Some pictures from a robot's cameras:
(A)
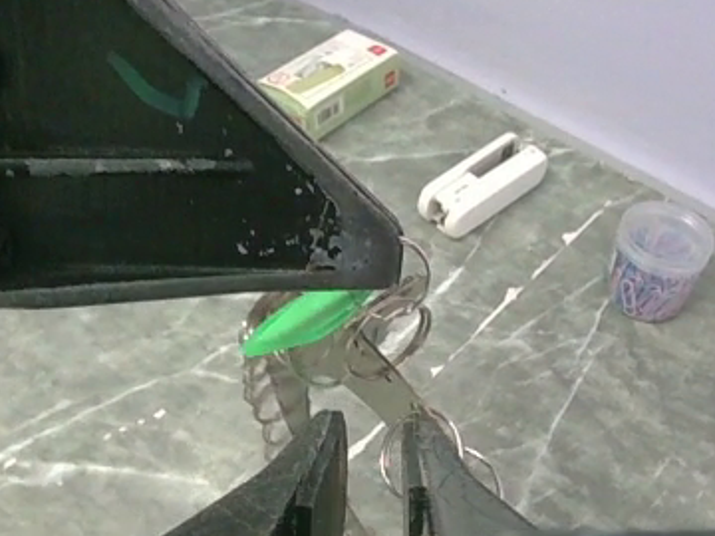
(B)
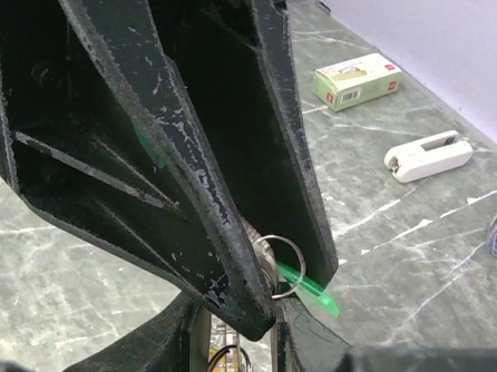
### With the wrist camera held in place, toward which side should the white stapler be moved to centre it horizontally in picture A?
left

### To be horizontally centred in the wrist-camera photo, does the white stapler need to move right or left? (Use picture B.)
left

